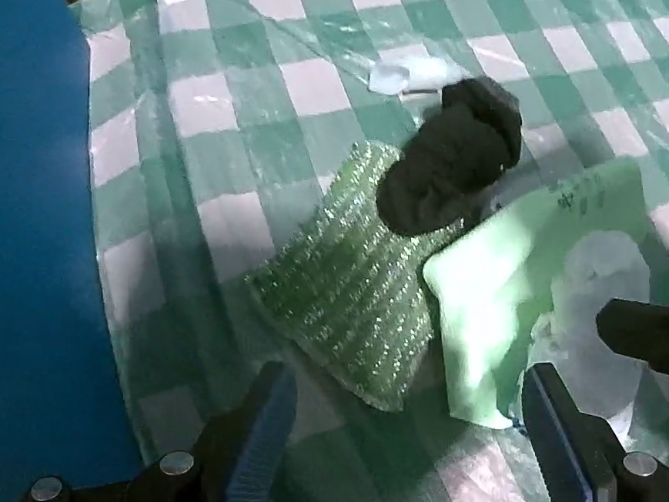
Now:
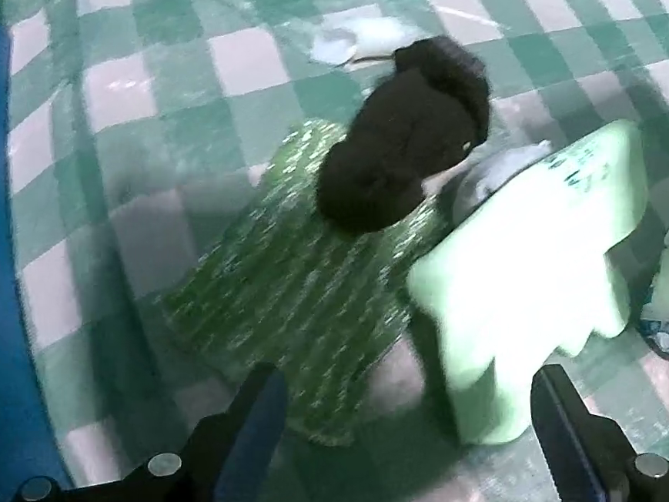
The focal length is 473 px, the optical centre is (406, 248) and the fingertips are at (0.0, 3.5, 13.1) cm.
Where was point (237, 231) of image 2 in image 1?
[313, 227]
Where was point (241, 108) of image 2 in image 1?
[310, 127]
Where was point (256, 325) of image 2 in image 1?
[328, 305]
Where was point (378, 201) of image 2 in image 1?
[428, 210]
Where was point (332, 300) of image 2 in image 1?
[390, 288]
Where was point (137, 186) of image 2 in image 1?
[221, 186]
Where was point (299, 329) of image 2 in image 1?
[363, 309]
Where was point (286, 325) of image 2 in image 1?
[353, 306]
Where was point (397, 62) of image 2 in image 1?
[444, 96]
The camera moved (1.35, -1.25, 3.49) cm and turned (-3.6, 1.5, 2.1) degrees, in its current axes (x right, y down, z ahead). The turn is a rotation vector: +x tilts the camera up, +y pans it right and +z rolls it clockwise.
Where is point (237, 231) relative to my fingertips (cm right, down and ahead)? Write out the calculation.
Same point in image 1: (313, 227)
Lens distortion: too large to triangulate
Estimated depth: about 15.0 cm
Right of the camera: about -5.6 cm
Down from the camera: about -0.6 cm
From the fingertips = (right, down, depth) - fingertips = (-5.6, -0.6, 15.0) - (0.0, 3.5, 13.1) = (-5.6, -4.1, 1.9) cm
Between the fingers? no
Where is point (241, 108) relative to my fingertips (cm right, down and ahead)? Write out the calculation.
Same point in image 1: (310, 127)
Lens distortion: too large to triangulate
Estimated depth: about 17.8 cm
Right of the camera: about -6.7 cm
Down from the camera: about -5.7 cm
From the fingertips = (right, down, depth) - fingertips = (-6.7, -5.7, 17.8) - (0.0, 3.5, 13.1) = (-6.7, -9.2, 4.7) cm
Between the fingers? no
